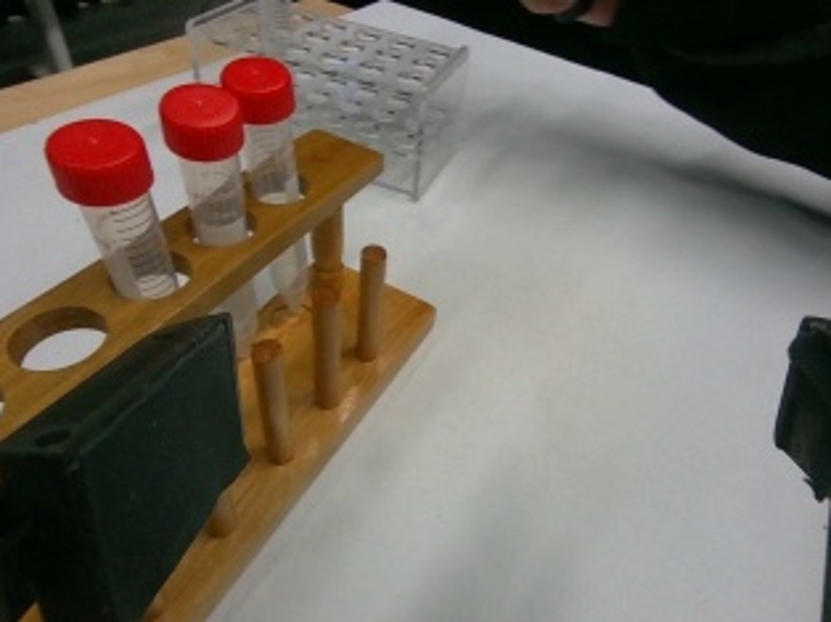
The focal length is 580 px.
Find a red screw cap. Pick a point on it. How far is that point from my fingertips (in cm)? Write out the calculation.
Where the fingertips would meet: at (507, 351), depth: about 11.2 cm
Red screw cap: at (255, 75), depth: about 16.9 cm
Ahead = object depth - fingertip depth = 16.9 - 11.2 = 5.7 cm
Right of the fingertips: about -6.9 cm
Down from the fingertips: about -7.8 cm
Total distance = sqrt(ahead^2 + right^2 + down^2) = sqrt(5.7^2 + (-6.9)^2 + (-7.8)^2) = 11.9 cm
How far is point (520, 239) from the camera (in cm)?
35.4
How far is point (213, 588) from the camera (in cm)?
17.7
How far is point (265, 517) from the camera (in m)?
0.195
